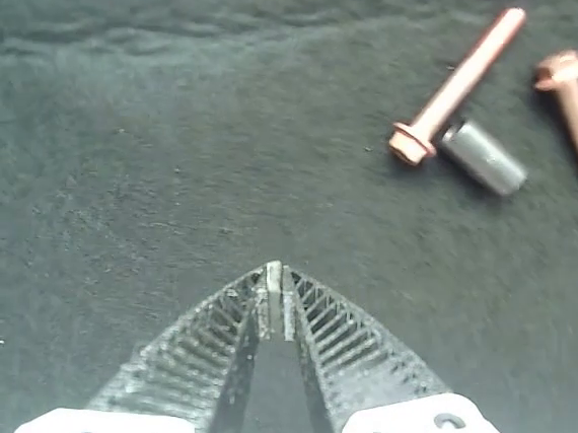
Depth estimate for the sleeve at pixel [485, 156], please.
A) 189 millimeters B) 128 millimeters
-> A
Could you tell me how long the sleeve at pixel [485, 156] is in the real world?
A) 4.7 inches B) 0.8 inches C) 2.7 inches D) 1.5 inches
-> D
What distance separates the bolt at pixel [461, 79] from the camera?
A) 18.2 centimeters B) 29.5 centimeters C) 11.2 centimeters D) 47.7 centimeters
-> A
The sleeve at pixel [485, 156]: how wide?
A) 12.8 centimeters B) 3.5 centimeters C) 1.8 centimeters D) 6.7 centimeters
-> C
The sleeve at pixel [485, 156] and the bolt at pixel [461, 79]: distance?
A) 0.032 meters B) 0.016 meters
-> A
